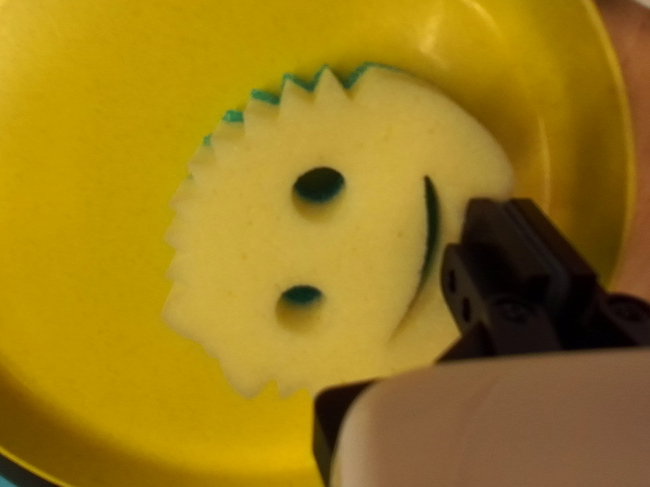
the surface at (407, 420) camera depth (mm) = 72
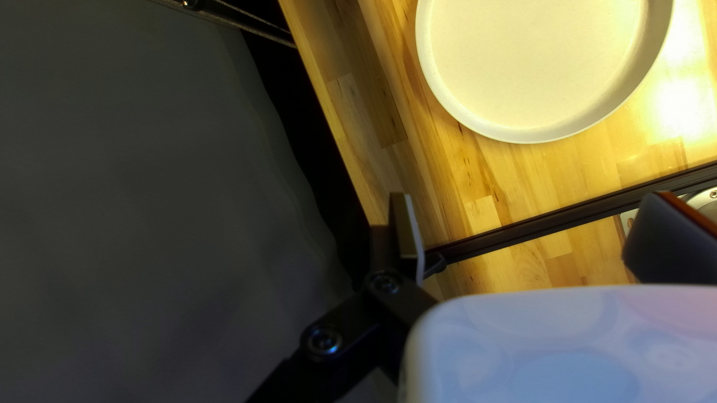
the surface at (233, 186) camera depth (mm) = 496
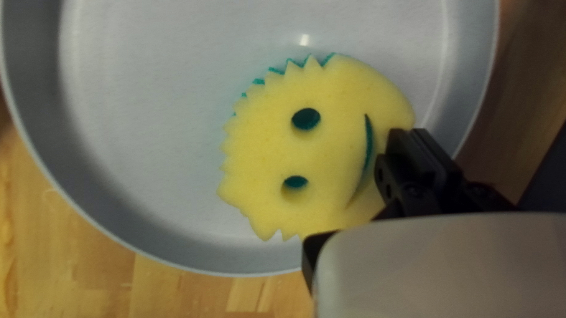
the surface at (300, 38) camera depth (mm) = 176
